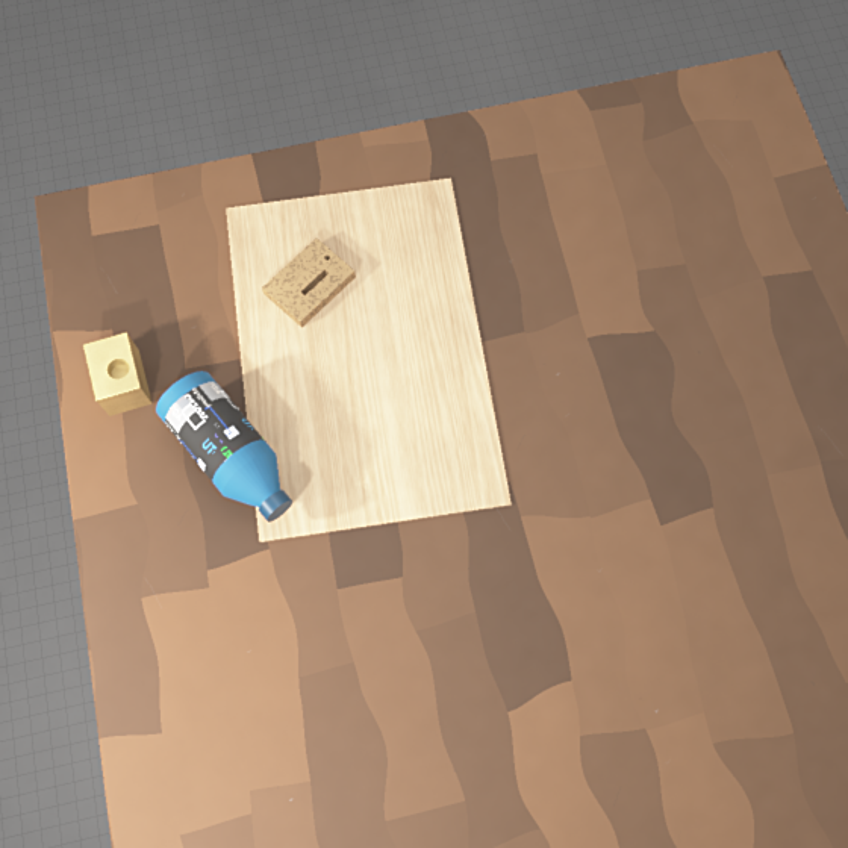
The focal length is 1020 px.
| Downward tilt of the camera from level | 71 degrees |
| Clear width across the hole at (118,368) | 0.021 m |
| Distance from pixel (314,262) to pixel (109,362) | 0.227 m |
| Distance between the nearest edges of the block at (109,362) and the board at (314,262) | 0.138 m |
